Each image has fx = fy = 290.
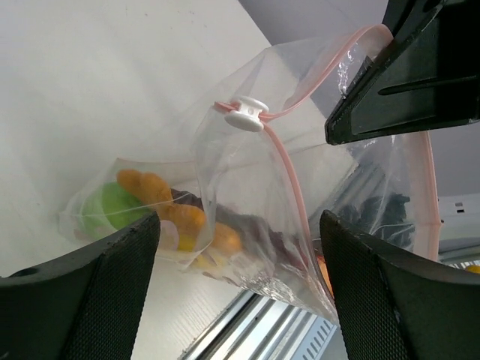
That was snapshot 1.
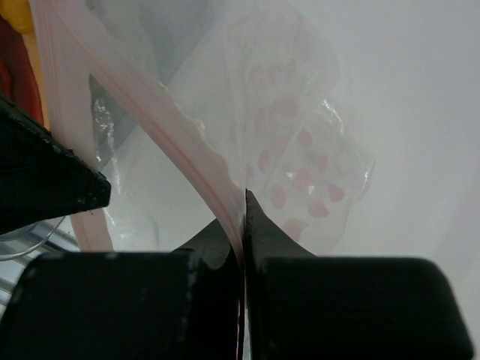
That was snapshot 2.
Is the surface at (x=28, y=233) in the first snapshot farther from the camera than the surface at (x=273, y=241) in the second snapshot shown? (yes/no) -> yes
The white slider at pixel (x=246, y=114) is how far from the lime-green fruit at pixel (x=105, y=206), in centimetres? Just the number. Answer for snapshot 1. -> 26.9
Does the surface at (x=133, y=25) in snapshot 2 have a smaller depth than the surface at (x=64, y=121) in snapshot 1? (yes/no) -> yes
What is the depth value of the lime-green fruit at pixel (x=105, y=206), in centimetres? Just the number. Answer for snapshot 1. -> 34.2
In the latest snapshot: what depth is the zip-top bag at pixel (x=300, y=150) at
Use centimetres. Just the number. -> 39.3
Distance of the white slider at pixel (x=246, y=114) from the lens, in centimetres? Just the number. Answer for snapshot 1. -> 13.6
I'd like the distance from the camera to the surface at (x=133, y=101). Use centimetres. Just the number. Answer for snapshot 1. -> 44.0
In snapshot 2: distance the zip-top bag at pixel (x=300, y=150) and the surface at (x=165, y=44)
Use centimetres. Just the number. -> 20.8
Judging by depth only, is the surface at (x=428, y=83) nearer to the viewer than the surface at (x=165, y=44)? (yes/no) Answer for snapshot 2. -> no
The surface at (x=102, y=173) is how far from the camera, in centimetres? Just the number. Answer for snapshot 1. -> 37.0
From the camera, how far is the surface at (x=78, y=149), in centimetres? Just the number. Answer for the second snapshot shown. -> 13.9
